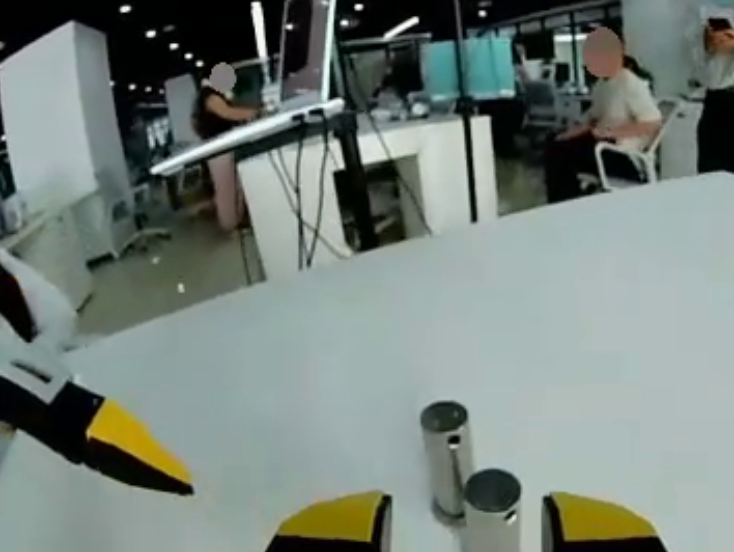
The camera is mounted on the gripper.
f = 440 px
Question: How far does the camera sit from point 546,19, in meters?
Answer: 4.529 meters.

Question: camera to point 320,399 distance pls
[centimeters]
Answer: 29.0 centimeters.

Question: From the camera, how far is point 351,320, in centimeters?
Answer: 38.3 centimeters.

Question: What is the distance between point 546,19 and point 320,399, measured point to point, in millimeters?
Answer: 5829 millimeters.

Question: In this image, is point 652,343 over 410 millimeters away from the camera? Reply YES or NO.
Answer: NO.

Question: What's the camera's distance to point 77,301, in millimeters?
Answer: 2965 millimeters.

